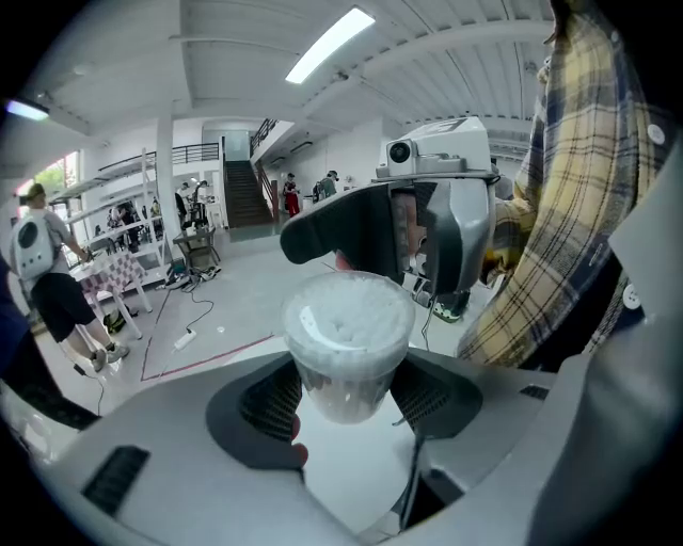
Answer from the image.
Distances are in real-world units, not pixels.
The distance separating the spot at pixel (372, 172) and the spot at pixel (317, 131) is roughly 7.0 feet.
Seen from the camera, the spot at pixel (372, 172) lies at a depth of 9.9 feet.
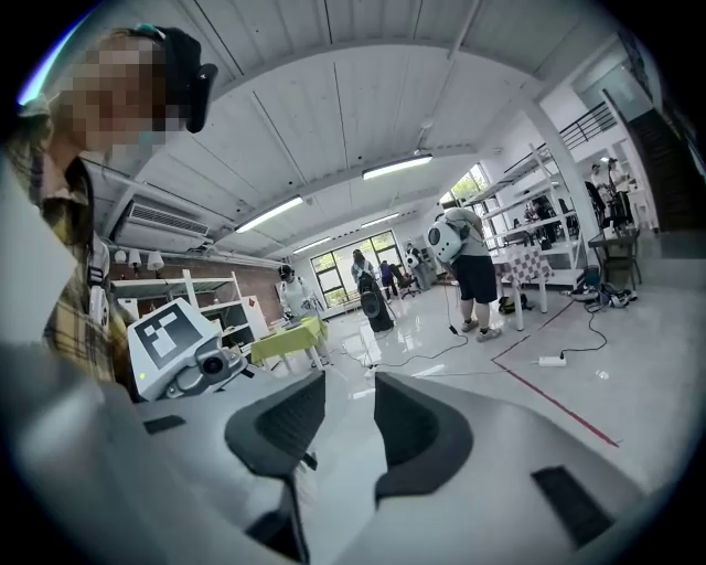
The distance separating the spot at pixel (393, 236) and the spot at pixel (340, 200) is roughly 7.4 feet.
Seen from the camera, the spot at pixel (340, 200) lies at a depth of 11.0 feet.
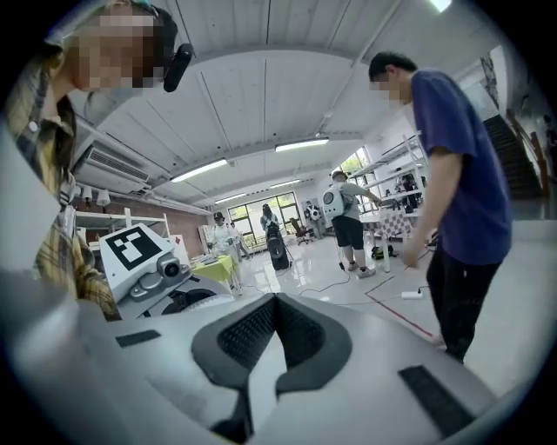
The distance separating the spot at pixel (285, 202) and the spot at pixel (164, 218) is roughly 12.5 feet.
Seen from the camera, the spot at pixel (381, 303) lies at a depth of 3.4 feet.
